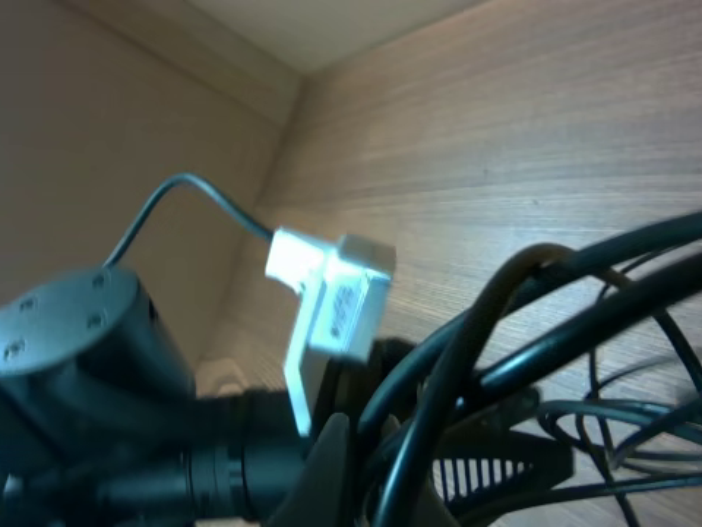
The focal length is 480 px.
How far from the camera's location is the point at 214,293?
3.018 ft

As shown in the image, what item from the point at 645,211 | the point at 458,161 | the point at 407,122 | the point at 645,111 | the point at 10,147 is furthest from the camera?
the point at 10,147

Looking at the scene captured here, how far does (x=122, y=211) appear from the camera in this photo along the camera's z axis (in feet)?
2.688

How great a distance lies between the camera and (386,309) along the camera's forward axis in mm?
526

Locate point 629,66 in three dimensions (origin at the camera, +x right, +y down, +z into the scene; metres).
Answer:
(0.230, -0.162, 0.380)

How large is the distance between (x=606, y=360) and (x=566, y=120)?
214 millimetres

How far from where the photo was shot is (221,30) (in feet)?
2.808

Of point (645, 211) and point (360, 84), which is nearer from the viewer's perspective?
point (645, 211)

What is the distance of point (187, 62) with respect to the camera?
2.753 feet

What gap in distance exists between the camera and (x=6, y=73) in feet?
2.357

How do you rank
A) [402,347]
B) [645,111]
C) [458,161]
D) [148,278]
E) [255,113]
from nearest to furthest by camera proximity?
[402,347] → [645,111] → [458,161] → [148,278] → [255,113]

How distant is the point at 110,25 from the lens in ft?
2.544

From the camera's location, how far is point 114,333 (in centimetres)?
16.3

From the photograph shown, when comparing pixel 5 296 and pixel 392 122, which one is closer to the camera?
pixel 392 122

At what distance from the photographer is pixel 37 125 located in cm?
74.5

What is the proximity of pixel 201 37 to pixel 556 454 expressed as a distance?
883 millimetres

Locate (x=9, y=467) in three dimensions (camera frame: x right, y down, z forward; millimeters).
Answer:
(-129, 77, 181)

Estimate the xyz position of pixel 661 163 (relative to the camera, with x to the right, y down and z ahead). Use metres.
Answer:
(0.226, -0.073, 0.334)

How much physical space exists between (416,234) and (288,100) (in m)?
0.543

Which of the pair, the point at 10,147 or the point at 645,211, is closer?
the point at 645,211

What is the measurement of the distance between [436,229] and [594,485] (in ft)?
0.912

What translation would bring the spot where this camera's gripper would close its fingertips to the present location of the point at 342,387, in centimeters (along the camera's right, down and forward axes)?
(-0.6, 1.7, 10.5)

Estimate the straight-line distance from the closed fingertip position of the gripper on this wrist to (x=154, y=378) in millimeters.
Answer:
115

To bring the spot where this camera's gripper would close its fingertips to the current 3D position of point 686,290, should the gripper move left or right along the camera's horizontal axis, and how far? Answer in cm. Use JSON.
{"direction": "right", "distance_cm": 4.9}

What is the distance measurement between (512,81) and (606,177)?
0.171m

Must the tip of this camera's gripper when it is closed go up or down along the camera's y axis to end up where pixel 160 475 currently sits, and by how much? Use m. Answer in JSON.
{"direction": "down", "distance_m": 0.051}

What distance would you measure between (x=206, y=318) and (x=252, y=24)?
0.538 meters
